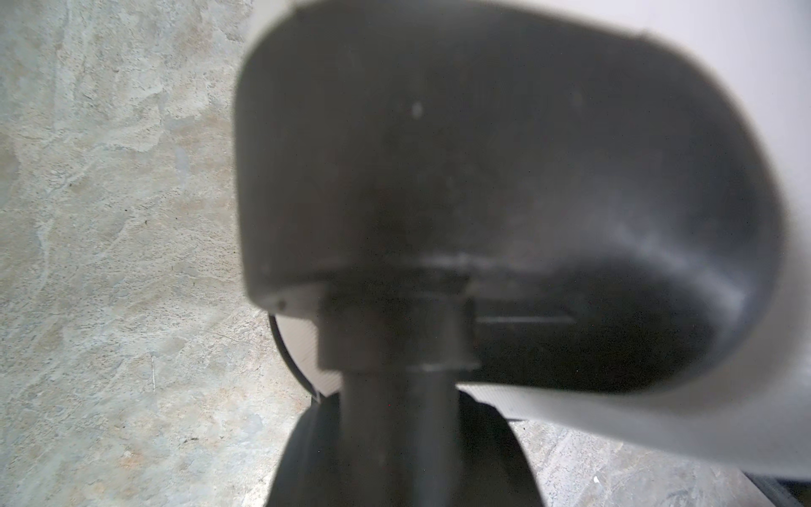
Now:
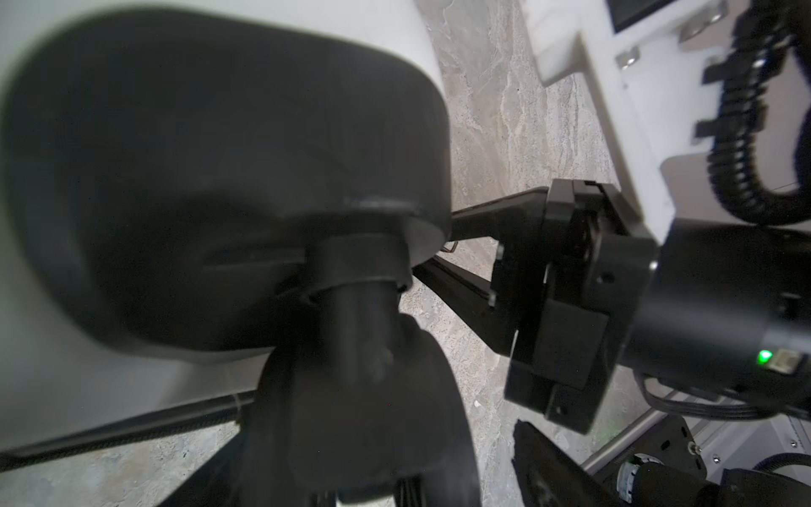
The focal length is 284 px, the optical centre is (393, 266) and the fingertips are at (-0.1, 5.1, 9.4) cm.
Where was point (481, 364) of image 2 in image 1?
[606, 442]
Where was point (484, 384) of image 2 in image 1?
[606, 463]
